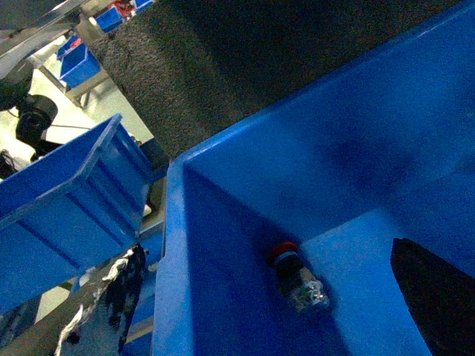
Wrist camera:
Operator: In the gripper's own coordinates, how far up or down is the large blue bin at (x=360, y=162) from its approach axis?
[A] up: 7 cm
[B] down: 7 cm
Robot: B
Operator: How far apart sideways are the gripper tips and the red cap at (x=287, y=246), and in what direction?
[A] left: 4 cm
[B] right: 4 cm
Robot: B
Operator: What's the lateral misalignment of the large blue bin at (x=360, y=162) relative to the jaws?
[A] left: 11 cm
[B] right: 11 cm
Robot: B
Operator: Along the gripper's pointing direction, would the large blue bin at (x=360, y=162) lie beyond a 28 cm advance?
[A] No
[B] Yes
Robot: A
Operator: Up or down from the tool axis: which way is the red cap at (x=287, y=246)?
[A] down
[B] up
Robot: A
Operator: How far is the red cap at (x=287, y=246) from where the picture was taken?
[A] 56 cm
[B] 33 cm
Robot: B
